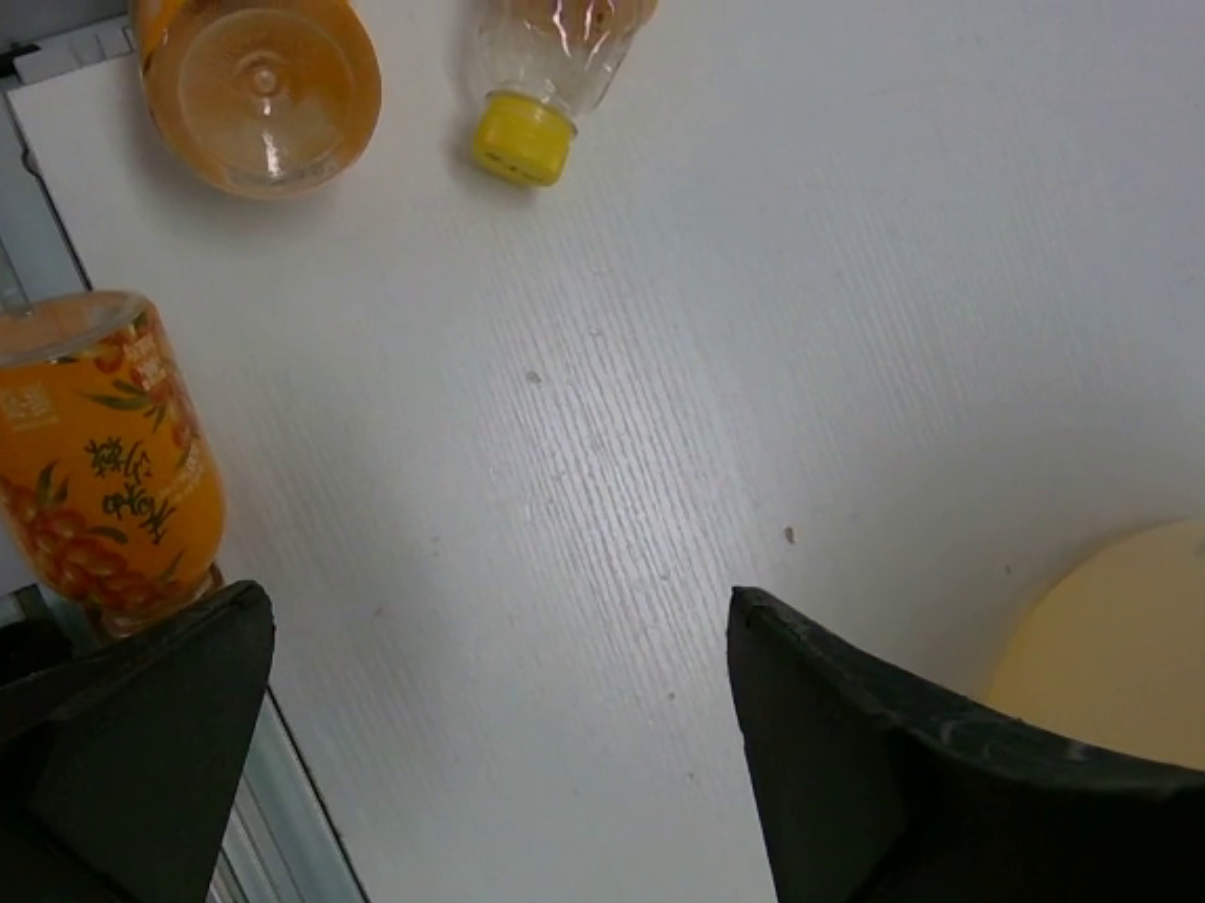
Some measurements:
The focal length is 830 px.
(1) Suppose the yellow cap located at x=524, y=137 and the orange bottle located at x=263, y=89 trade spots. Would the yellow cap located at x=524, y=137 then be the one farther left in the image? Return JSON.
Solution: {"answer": "yes"}
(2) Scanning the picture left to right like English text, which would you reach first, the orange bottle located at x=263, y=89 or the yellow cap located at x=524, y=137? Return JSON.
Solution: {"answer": "the orange bottle"}
